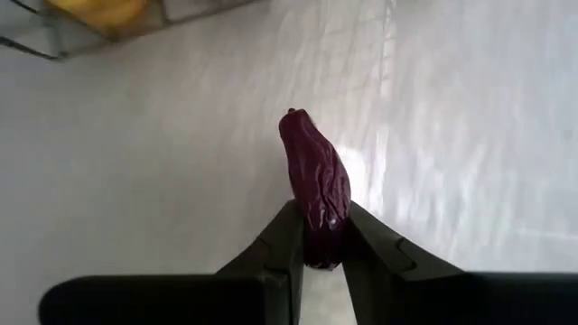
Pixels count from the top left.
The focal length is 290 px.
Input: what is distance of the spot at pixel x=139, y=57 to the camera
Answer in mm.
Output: 153mm.
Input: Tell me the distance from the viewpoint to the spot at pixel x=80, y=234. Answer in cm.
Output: 14.3cm.
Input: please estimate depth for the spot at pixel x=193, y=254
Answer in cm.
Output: 14.4cm.
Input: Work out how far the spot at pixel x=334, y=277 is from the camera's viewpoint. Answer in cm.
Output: 15.0cm.
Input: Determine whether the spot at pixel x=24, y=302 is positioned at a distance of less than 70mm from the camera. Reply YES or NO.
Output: NO.
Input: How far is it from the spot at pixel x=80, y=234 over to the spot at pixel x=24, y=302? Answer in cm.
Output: 4.2cm.
